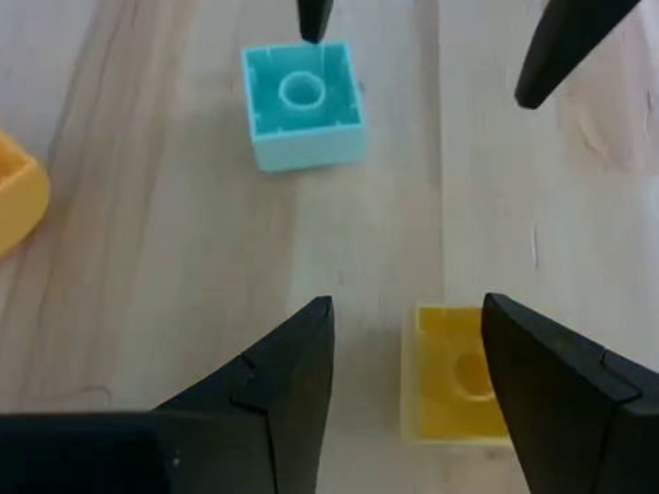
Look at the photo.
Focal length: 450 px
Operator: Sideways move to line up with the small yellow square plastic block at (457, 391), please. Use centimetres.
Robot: right: 1.0
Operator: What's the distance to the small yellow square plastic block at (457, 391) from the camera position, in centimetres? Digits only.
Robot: 10.8
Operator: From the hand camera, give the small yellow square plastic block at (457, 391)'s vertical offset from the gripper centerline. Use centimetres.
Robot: down: 1.5
